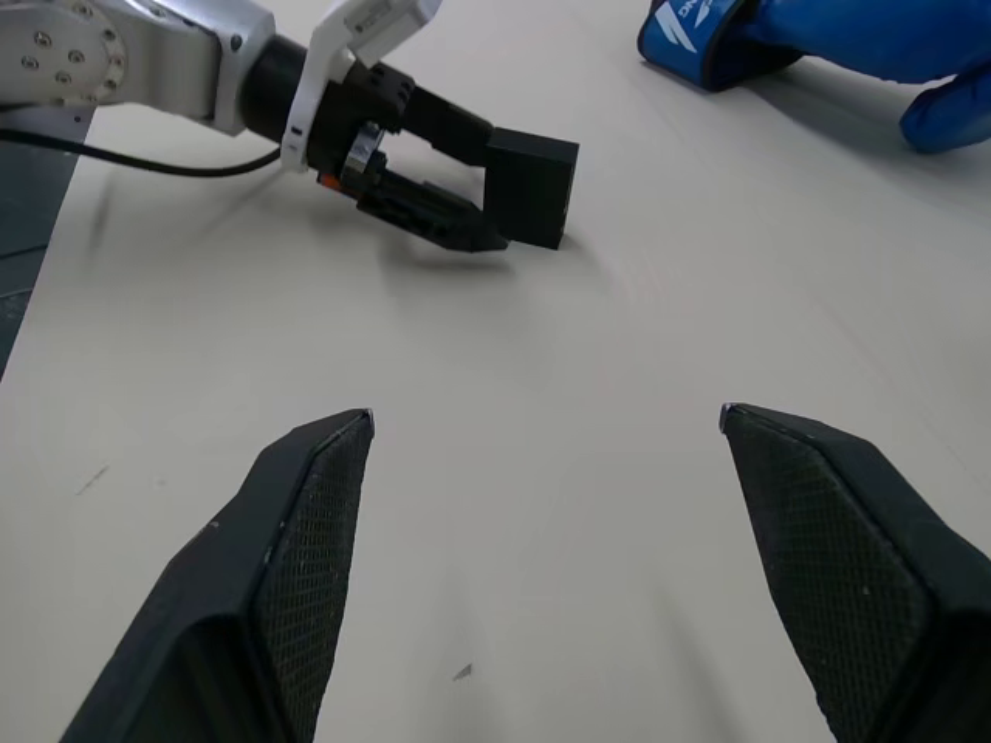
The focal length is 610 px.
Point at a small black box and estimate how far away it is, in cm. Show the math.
Position in the image: (528, 169)
Opposite edges: (516, 240), (535, 137)
Size in the image = sqrt((535 - 516)^2 + (240 - 137)^2) = 105 px
Actual size: about 5.2 cm
Distance = focal length * actual size / size in the image = 610 * 5.2 / 105 = 30.2 cm
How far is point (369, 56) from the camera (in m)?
0.271
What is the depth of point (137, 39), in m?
0.261
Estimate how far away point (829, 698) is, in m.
0.072
